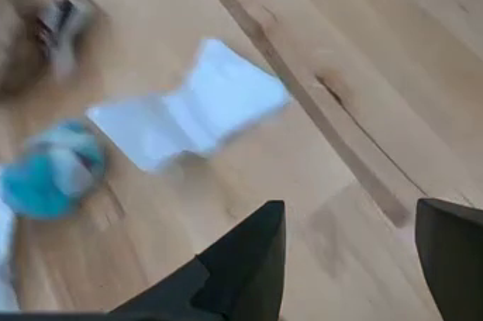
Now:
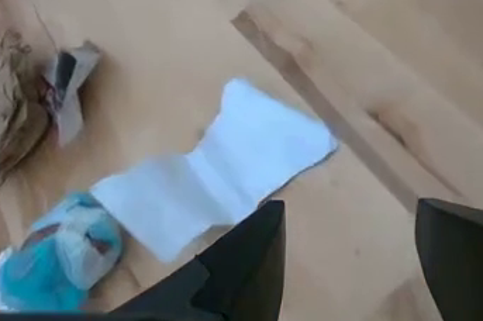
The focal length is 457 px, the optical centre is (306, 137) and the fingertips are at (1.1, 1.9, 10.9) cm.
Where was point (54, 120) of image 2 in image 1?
[48, 57]
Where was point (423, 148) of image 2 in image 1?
[356, 108]
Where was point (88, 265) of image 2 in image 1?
[75, 178]
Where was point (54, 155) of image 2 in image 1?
[45, 87]
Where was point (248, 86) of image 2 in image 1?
[221, 45]
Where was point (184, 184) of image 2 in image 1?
[161, 119]
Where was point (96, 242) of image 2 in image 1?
[84, 160]
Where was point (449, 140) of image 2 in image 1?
[376, 104]
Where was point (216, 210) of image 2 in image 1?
[186, 140]
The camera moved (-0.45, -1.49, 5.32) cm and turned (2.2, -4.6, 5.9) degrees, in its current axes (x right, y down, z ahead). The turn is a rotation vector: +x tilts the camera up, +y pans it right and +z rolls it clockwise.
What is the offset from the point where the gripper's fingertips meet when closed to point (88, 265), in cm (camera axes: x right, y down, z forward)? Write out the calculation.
Match in image 1: (75, 178)
Lens distortion: small
Without the rotation = (75, 178) rotated by (-2.2, 4.6, -5.9) degrees = (124, 215)
Disparity in y = 215 - 265 = -50 px
Pixels from centre = 215 - 137 = 78 px
Depth = (focal length * move down - pixels from centre * move ahead) / disparity = (457 * (-1.49) - 78 * 5.32) / (-50) = (-680.93 - 414.96) / (-50) = -1095.89 / (-50) = 21.9 cm
Right of the camera = (x - centre x) * depth / focal length = (88 - 306) * 21.9 / 457 = -10.4 cm
Down from the camera = (y - centre y) * depth / focal length = (265 - 137) * 21.9 / 457 = 6.1 cm
From the fingertips = (right, down, depth) - fingertips = (-10.4, 6.1, 21.9) - (1.1, 1.9, 10.9) = (-11.5, 4.2, 11.0) cm
Would closing now pinch that exact spot? no
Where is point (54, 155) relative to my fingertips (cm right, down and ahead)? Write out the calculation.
Match in image 1: (45, 87)
Lens distortion: small
Without the rotation = (45, 87) rotated by (-2.2, 4.6, -5.9) degrees = (89, 130)
Disparity in x = 89 - 54 = 35 px
Pixels from centre = 89 - 306 = -217 px
Depth = (focal length * move right - pixels from centre * move ahead) / disparity = (457 * (-0.45) - (-217) * 5.32) / 35 = (-205.65 - (-1154.44)) / 35 = 948.79 / 35 = 27.1 cm
Right of the camera ≈ -15.2 cm
Down from the camera ≈ 1.1 cm
From the fingertips = (right, down, depth) - fingertips = (-15.2, 1.1, 27.1) - (1.1, 1.9, 10.9) = (-16.3, -0.8, 16.2) cm
Would closing now pinch that exact spot? no
